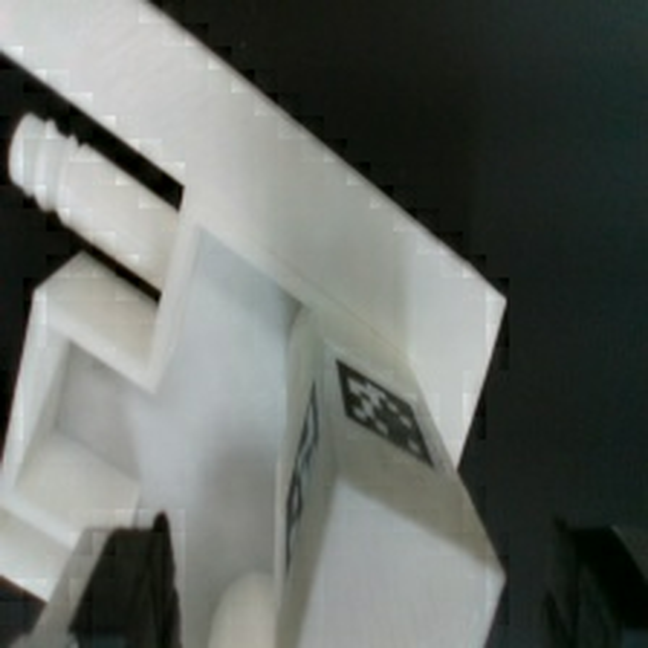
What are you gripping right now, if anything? Nothing, as far as I can see
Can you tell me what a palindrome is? A palindrome is a word or phrase that reads the same forwards and backwards, such as 'level'.
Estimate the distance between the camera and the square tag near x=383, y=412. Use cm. 10.2 centimetres.
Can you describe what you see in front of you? I see several white, smooth parts grouped together on a dark surface, including a long flat bar, a rod with a ridged end and some block-like pieces. One of the blocks has black-and-white square markers on its faces. Parts of my dark gripper fingers show along the bottom edge.
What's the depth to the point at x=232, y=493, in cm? 16.8 centimetres.
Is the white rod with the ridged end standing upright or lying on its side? Lying on its side
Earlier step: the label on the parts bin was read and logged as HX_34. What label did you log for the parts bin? The parts bin label was logged as HX_34.
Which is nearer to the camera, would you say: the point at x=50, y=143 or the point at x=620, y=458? The point at x=50, y=143.
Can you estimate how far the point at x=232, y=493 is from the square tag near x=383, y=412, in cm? 8.6 centimetres.
